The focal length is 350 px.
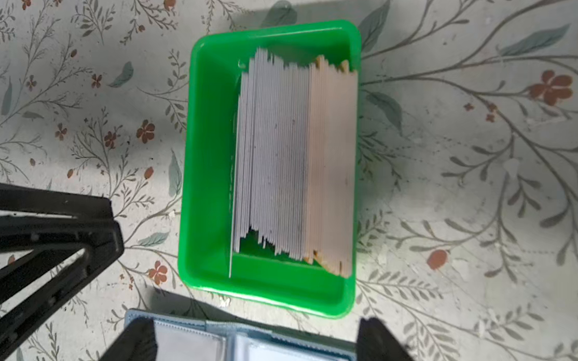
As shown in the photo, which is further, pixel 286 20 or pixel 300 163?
pixel 286 20

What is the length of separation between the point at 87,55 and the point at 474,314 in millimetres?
315

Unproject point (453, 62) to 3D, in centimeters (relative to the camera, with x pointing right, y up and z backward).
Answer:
(8.6, 5.9, -18.7)

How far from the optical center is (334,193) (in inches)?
6.28

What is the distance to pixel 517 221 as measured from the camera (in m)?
0.181

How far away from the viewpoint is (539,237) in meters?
0.178

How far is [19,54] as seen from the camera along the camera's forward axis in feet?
0.986

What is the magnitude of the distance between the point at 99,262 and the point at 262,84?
105 mm

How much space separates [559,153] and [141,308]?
0.265 metres

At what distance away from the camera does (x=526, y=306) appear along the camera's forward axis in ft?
0.593

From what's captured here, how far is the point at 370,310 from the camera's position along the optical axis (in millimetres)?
203

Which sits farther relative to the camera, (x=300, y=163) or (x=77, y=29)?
(x=77, y=29)

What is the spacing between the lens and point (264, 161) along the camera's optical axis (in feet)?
0.557

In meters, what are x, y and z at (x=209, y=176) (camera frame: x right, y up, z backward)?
(-0.047, 0.003, -0.201)

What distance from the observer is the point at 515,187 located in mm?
180

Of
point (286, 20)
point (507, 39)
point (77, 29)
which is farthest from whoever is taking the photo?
point (77, 29)

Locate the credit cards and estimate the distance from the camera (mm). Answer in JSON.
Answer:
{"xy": [294, 157], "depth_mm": 165}

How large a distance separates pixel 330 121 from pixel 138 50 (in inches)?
7.06
